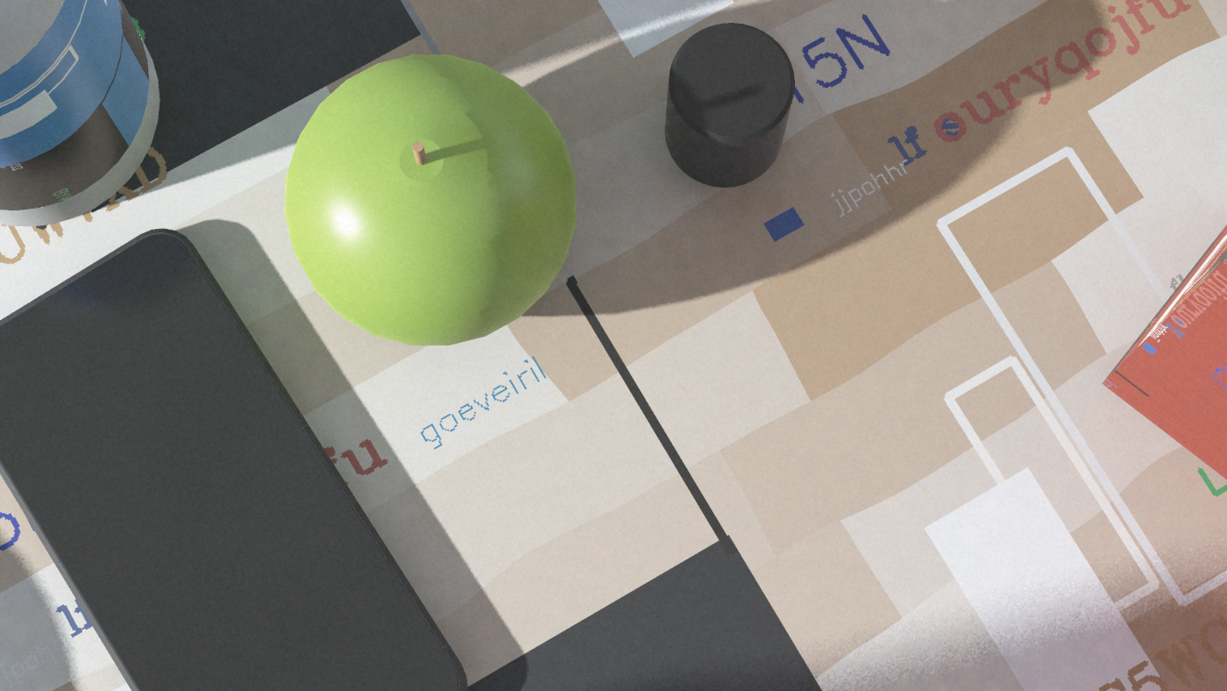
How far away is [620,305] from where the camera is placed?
59.5 centimetres

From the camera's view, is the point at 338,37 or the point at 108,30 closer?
the point at 108,30

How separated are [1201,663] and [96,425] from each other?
282mm

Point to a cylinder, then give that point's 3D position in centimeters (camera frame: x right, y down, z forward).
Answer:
(727, 104), at (2.8, -5.9, 56.6)

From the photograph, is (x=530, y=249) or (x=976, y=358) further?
(x=976, y=358)

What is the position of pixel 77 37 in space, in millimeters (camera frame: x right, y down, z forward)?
(-121, -70, 523)

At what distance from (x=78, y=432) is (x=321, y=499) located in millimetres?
63

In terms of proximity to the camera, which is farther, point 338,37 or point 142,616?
point 338,37

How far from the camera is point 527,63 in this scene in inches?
24.01

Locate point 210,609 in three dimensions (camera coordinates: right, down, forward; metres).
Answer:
(-0.099, 0.065, 0.568)

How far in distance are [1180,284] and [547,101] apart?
170 mm

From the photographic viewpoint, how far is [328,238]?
0.542 m

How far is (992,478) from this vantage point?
58.5 cm

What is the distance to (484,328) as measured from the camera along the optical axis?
55.6 centimetres

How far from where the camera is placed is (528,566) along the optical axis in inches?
22.82

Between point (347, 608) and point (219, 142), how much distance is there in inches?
5.06

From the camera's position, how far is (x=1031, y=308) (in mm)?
595

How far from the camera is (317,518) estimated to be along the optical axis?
1.882 feet
